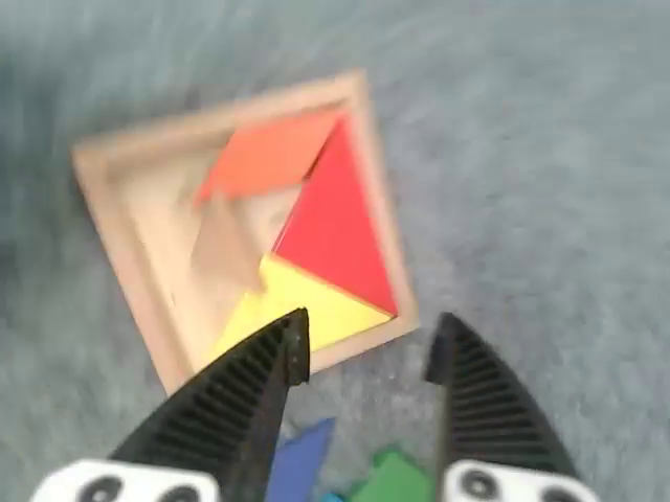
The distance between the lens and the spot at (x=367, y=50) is 22.8 centimeters.
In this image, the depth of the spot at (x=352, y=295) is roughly 22.7 centimeters.
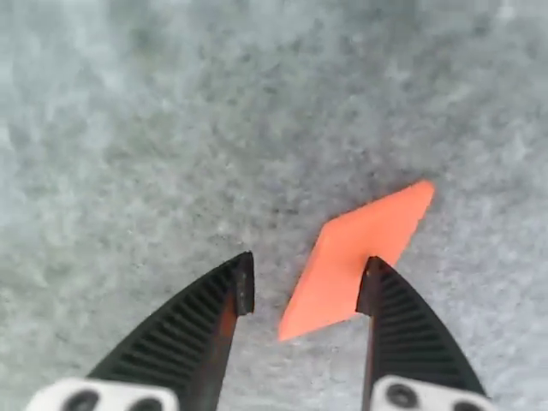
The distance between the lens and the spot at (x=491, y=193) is 12.9 centimeters.
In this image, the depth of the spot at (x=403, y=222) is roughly 12.8 centimeters.
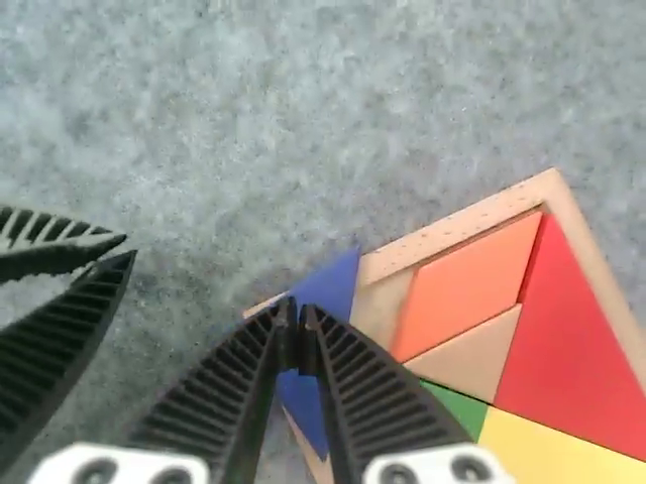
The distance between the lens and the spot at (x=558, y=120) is 17.6 centimeters.
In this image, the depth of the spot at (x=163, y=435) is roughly 8.0 centimeters.
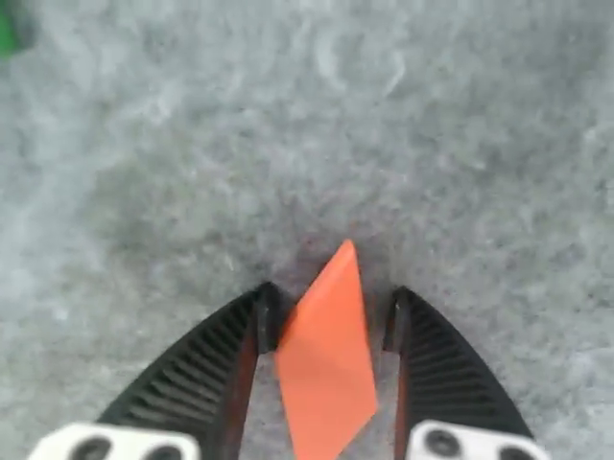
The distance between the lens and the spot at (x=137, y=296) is 10.5 centimeters.
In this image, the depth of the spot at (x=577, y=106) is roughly 9.8 centimeters.
